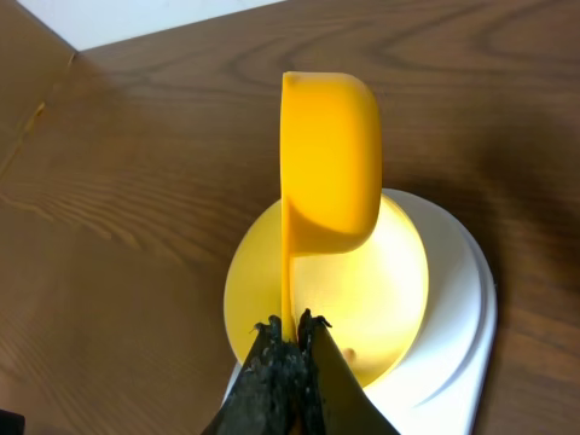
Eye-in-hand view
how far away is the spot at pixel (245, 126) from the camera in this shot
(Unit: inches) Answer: Around 16.7 in.
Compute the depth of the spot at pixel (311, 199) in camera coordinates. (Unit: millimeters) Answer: Around 102 mm.
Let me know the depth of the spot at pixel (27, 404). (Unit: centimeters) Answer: Around 41.4 cm.
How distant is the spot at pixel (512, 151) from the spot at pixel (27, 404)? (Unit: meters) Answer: Around 0.521 m.
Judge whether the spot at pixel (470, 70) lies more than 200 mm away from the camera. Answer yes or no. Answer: Yes.
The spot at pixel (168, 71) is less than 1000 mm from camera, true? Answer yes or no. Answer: Yes.
